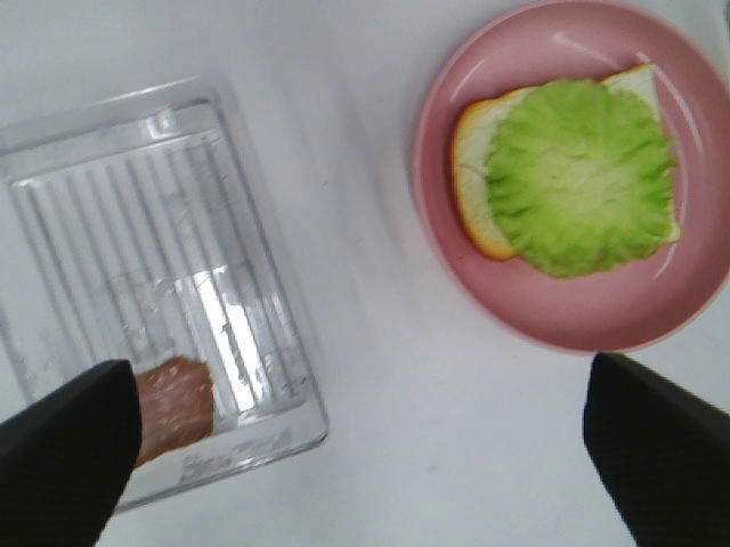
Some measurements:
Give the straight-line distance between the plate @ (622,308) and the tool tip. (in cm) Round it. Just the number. 28
